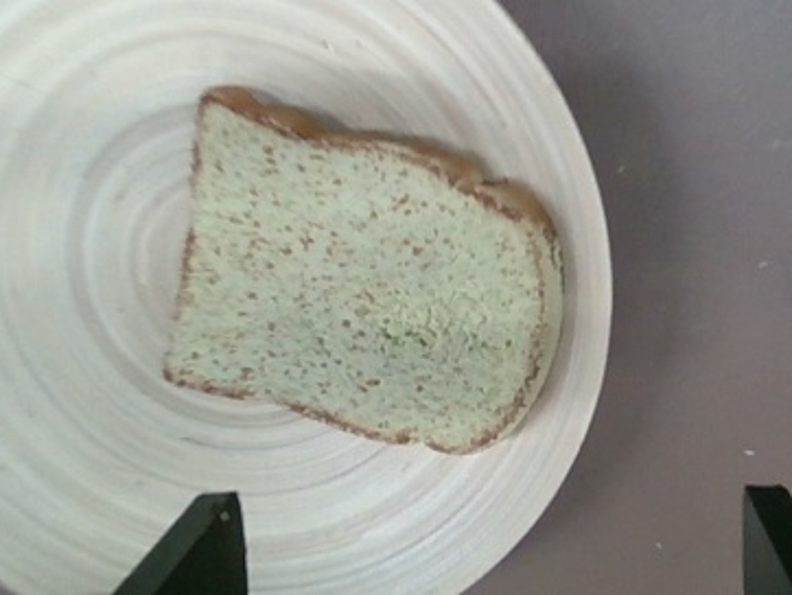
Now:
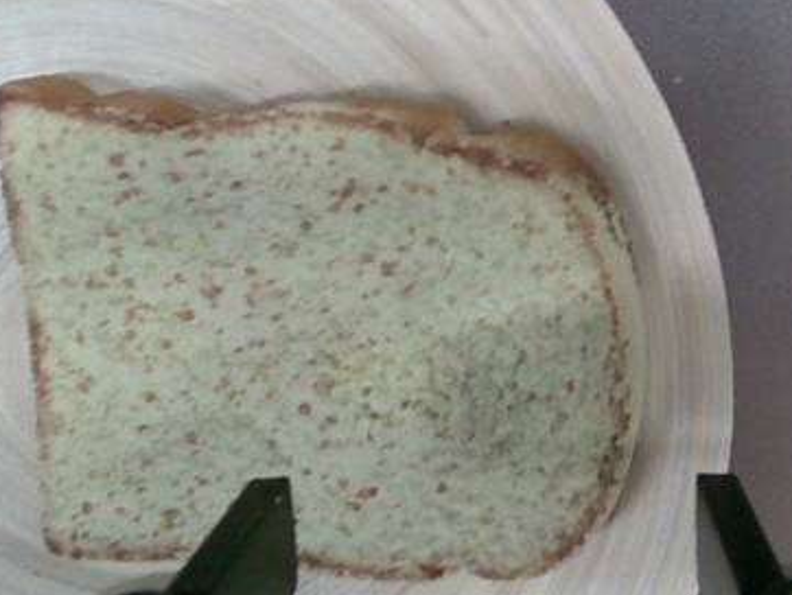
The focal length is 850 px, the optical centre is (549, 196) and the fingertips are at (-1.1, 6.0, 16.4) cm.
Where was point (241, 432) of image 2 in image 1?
[303, 329]
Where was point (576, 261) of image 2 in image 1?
[527, 271]
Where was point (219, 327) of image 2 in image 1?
[306, 262]
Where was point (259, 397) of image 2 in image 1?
[320, 310]
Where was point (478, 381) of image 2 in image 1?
[454, 329]
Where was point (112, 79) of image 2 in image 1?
[269, 95]
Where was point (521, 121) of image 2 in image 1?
[514, 180]
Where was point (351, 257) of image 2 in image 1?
[396, 239]
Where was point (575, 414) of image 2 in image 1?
[507, 360]
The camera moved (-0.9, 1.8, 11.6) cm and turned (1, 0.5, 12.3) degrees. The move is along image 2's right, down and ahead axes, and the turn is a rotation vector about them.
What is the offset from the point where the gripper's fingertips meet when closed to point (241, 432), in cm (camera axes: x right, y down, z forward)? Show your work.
In image 1: (303, 329)
Lens distortion: small
Corrected for the turn = (303, 329) rotated by (-1, -0.5, -12.3) degrees = (330, 395)
Shift in x = 330 − 241 = 89 px
Pixels from centre = 330 − 549 = -219 px
Depth = (focal length × move right − pixels from centre × move ahead) ÷ shift = (850 × (-0.9) − (-219) × 11.6) ÷ 89 = (-765 − (-2540.4)) ÷ 89 = 1775.4 ÷ 89 = 19.9 cm
Right of the camera = (x − centre x) × depth ÷ focal length = (241 − 549) × 19.9 ÷ 850 = -7.2 cm
Down from the camera = (y − centre y) × depth ÷ focal length = (432 − 196) × 19.9 ÷ 850 = 5.5 cm
Offset = (right, down, depth) − fingertips = (-7.2, 5.5, 19.9) − (-1.1, 6.0, 16.4) = (-6.1, -0.5, 3.5) cm
Between the fingers? no
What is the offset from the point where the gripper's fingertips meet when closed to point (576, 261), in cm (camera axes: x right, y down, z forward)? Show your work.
In image 1: (527, 271)
Lens distortion: small
Corrected for the turn = (527, 271) rotated by (-1, -0.5, -12.3) degrees = (538, 290)
Shift in x = 538 − 576 = -38 px
Pixels from centre = 538 − 549 = -11 px
Depth = (focal length × move right − pixels from centre × move ahead) ÷ shift = (850 × (-0.9) − (-11) × 11.6) ÷ (-38) = (-765 − (-127.6)) ÷ (-38) = -637.4 ÷ (-38) = 16.8 cm
Right of the camera = (x − centre x) × depth ÷ focal length = (576 − 549) × 16.8 ÷ 850 = 0.5 cm
Down from the camera = (y − centre y) × depth ÷ focal length = (261 − 196) × 16.8 ÷ 850 = 1.3 cm
Offset = (right, down, depth) − fingertips = (0.5, 1.3, 16.8) − (-1.1, 6.0, 16.4) = (1.6, -4.7, 0.4) cm
Between the fingers? no
